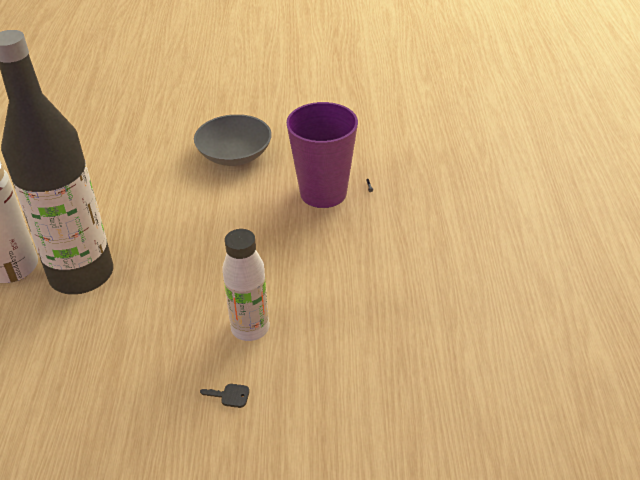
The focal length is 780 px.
Depth of the cup at pixel [322, 158] from the viewer?
a. 93.1 cm
b. 53.2 cm
c. 17.4 cm
d. 30.5 cm
=> a
Distance of the bottle at pixel [51, 178] from the lens?
a. 130.1 cm
b. 78.3 cm
=> b
I'm wondering how far the surface at [103, 42] is from the surface at [103, 291].
a. 29.8 cm
b. 118.8 cm
c. 59.5 cm
d. 14.9 cm
=> c
Nearer to camera: the bowl at pixel [232, 139], or the key at pixel [230, 395]?
a. the bowl
b. the key
=> b
What is the depth separation between the surface at [637, 300] and the surface at [201, 1], the farther of the two?
a. 194.5 cm
b. 104.6 cm
c. 56.2 cm
=> c
